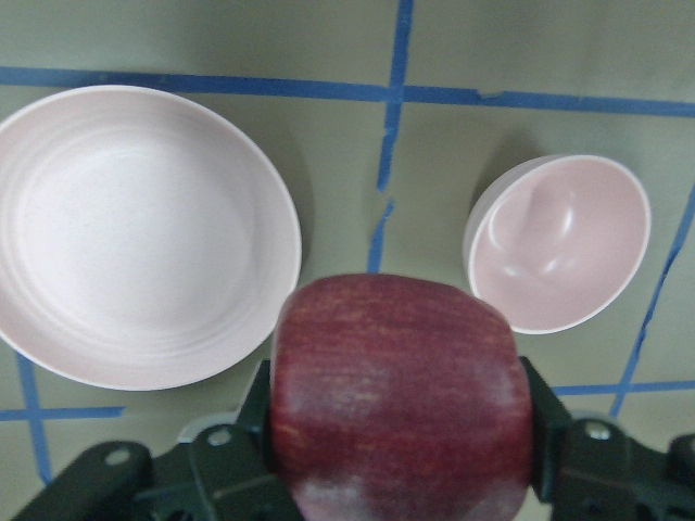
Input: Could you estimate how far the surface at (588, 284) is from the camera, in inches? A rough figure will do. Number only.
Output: 14
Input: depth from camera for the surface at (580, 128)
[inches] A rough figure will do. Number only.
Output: 14
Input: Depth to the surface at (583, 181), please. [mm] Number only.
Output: 334
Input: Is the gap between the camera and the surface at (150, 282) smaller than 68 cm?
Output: Yep.
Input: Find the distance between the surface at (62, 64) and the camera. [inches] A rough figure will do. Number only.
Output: 11
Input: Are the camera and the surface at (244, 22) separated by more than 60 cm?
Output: Nope.
